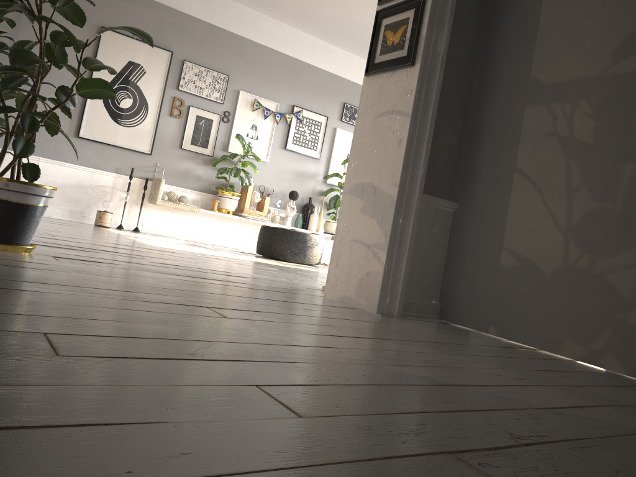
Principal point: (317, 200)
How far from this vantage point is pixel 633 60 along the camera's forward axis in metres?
2.21

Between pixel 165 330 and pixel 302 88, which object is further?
pixel 302 88

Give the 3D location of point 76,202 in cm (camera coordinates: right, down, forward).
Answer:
(-260, 1, 590)

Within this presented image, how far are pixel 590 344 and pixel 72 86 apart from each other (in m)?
2.40

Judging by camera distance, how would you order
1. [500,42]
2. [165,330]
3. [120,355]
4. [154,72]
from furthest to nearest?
[154,72] > [500,42] > [165,330] > [120,355]

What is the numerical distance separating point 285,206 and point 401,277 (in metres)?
4.90

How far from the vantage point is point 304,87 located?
7463 mm

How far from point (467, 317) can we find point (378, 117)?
107cm

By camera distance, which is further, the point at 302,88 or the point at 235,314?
the point at 302,88

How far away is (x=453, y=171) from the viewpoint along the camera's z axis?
111 inches

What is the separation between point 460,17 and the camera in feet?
9.15

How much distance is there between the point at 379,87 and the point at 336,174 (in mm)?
4778

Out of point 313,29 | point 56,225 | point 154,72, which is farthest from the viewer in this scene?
point 313,29

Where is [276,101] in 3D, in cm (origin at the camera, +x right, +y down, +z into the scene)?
(-54, -131, 723)

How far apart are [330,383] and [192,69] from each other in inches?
234

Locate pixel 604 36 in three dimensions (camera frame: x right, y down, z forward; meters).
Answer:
(1.22, -0.70, 2.33)

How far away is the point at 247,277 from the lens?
123 inches

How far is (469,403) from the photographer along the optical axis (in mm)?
1159

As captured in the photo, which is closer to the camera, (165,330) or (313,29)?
(165,330)

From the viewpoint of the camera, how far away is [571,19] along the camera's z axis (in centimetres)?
248

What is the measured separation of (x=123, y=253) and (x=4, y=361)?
7.87 ft

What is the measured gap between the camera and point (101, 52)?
19.5ft

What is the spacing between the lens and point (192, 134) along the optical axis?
657 centimetres
